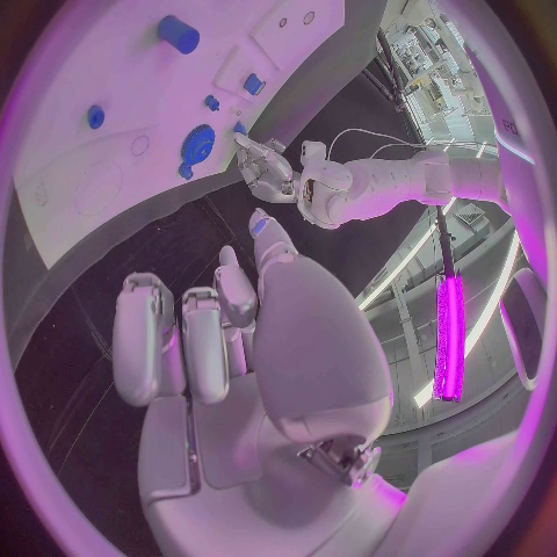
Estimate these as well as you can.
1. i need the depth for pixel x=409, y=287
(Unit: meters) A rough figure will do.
2.48 m
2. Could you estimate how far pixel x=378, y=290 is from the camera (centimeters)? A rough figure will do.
216 cm
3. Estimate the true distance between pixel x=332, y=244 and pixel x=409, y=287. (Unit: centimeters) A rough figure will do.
272 cm
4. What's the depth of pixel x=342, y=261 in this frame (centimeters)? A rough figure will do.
115 cm
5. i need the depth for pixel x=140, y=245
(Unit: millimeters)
540 mm
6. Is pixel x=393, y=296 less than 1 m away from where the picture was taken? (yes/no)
no
